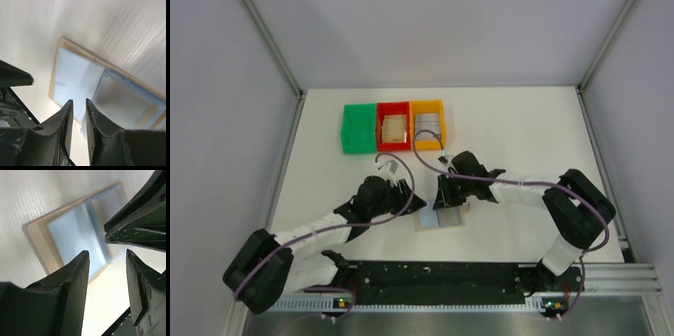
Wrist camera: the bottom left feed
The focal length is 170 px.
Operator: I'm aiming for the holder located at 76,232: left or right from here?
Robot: left
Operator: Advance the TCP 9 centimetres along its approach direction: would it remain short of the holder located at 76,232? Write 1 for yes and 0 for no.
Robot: 0
